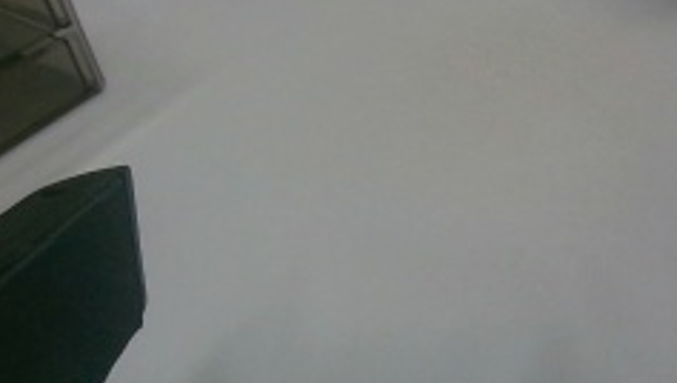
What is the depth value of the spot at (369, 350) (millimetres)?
200 mm.
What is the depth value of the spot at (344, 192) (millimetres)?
251 mm.
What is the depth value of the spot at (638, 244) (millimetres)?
218 mm.
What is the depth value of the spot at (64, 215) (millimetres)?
77 mm.
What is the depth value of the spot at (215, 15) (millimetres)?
364 mm.
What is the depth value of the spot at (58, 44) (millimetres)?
290 mm.
